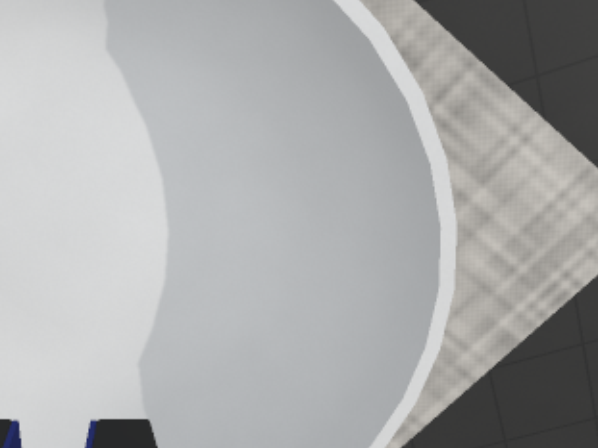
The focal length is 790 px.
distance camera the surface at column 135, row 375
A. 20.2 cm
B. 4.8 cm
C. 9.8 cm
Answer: A.
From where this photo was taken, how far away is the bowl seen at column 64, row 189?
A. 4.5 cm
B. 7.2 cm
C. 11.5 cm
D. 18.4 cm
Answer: D.
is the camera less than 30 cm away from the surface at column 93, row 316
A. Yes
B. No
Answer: A.
